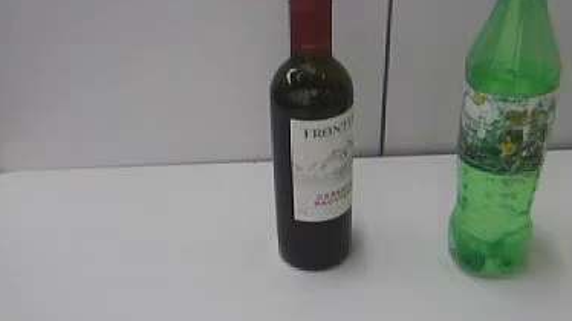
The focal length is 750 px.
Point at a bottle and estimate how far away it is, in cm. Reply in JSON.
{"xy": [312, 94], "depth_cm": 47.6}
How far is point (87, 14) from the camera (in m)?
0.630
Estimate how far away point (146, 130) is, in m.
0.688
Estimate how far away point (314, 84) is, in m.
0.475
